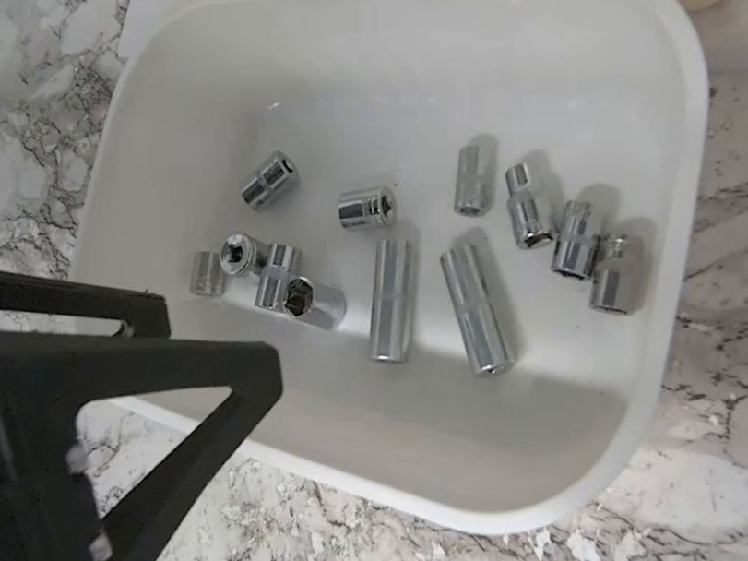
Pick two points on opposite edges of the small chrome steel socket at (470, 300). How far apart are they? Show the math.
Real size ≈ 5.1 cm
Edge pixels: (453, 247), (495, 374)
Size in pixels = √((495 - 453)² + (374 - 247)²) = 134 px
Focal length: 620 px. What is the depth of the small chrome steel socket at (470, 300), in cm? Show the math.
Distance = focal length × real size / size in pixels = 620 × 5.1 / 134 = 23.6 cm
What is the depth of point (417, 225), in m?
0.269
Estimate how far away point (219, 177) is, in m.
0.326
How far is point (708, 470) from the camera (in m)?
0.208
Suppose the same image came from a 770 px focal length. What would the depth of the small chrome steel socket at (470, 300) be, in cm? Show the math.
Distance = focal length × real size / size in pixels = 770 × 5.1 / 134 = 29.3 cm
